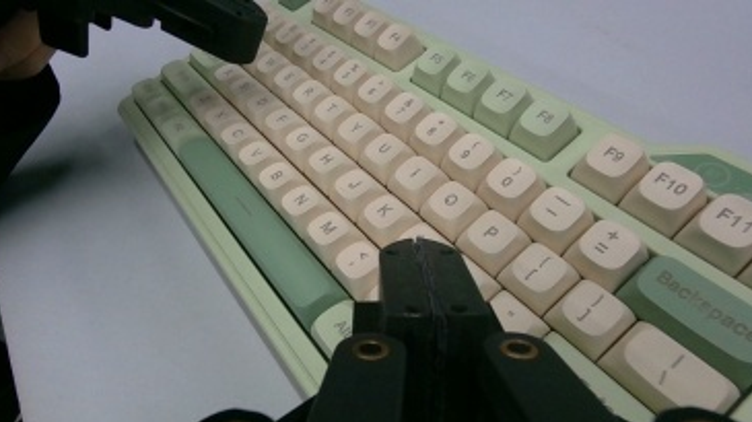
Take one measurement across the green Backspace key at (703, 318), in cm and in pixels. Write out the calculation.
Real size ≈ 1.7 cm
Endpoints: (685, 345), (723, 291)
Apparent size = √((723 − 685)² + (345 − 291)²) = 66 px
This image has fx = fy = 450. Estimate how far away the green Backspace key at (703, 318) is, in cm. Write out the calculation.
Depth = focal length × real size ÷ apparent size = 450 × 1.7 ÷ 66 = 11.6 cm
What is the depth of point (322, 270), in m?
0.155
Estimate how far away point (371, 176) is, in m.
0.180
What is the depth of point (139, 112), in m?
0.242
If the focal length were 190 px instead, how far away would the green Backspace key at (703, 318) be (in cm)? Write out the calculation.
Depth = focal length × real size ÷ apparent size = 190 × 1.7 ÷ 66 = 4.9 cm
